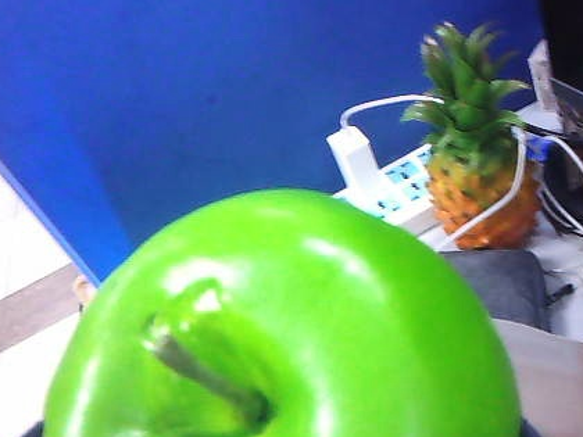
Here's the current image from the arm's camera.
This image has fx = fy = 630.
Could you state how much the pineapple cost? The photo does not show its price.
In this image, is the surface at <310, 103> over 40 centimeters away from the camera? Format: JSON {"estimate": true}
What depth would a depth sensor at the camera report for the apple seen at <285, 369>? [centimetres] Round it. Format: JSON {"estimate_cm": 8}
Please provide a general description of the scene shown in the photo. A glossy green apple fills much of the foreground, with a pineapple standing behind it. A white plug, a power strip and several cables lie near the pineapple. A blue panel forms most of the background.
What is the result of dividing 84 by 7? The result is 12.
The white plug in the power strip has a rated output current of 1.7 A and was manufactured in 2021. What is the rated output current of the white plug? The rated output current of the white plug is 1.7 A.
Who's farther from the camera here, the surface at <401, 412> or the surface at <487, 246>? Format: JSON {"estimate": "surface at <487, 246>"}
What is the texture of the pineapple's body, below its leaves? The pineapple's body has a bumpy, segmented texture.
